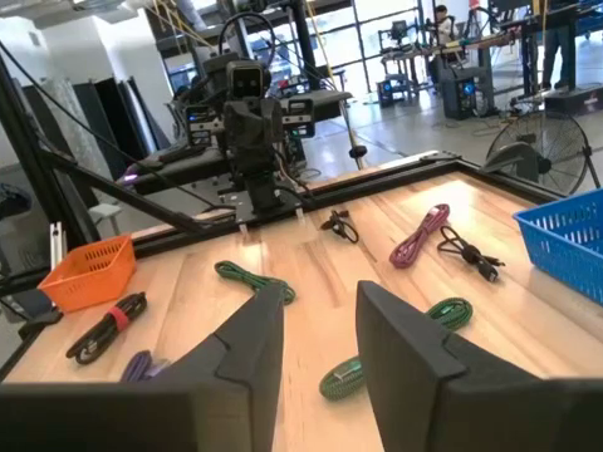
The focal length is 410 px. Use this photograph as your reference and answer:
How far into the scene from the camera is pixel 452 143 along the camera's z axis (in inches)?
152.92

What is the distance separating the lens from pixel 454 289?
1.425ft

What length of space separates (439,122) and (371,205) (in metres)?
4.53

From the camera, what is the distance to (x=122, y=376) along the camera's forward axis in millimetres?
422

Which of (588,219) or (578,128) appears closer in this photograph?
(588,219)

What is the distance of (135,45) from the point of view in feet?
14.19

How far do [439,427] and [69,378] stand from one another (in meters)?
0.49

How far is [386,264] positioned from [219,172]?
838 mm

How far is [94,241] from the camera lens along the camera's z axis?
29.70 inches

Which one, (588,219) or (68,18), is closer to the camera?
(588,219)

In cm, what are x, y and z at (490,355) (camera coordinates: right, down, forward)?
(3.1, 2.2, 6.8)

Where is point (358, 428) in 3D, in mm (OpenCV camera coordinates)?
(42, 150, 301)

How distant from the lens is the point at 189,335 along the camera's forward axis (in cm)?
46.9

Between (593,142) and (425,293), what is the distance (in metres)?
3.53

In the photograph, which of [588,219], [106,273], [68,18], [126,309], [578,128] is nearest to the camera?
[588,219]

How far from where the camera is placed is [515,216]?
1.399 ft

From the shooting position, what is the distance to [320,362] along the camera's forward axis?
37.7 centimetres
